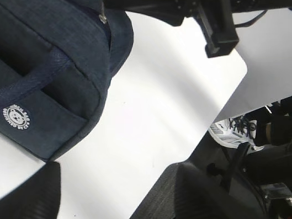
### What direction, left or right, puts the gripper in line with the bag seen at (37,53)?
left

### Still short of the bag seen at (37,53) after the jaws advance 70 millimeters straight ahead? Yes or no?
yes

